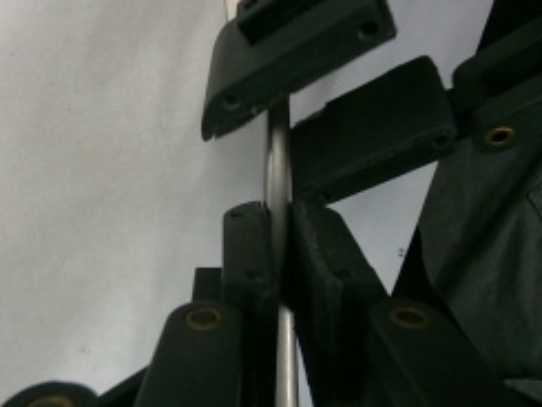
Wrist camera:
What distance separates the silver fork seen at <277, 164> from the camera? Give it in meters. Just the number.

0.107

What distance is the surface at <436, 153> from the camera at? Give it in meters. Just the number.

0.108

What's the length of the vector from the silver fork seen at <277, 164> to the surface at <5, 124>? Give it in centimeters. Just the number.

7.8

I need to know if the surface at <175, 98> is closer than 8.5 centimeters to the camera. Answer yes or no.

No.

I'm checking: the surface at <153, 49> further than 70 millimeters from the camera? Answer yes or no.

Yes.

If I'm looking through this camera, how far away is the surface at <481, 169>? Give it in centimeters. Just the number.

24.4

